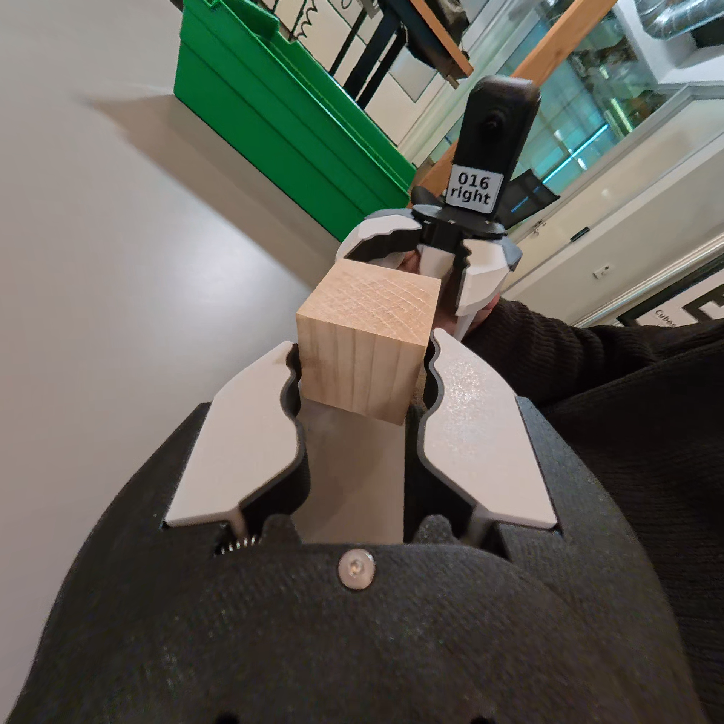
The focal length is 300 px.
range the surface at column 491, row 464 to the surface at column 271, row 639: 5 cm
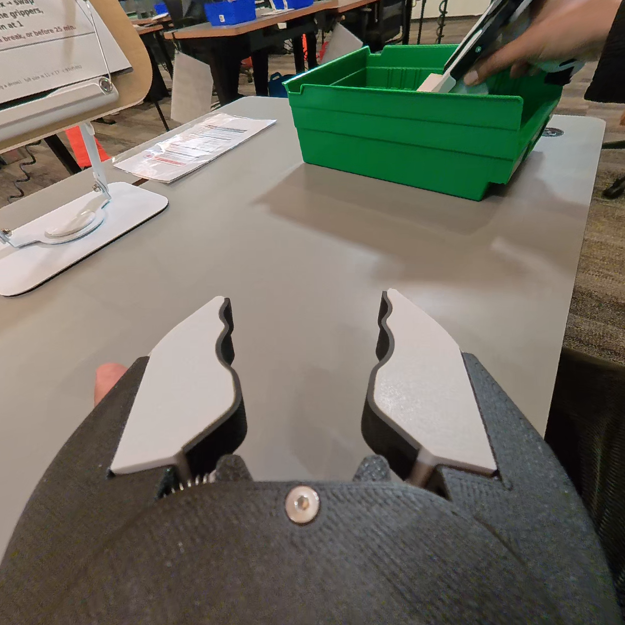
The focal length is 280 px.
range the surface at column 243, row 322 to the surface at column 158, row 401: 18 cm
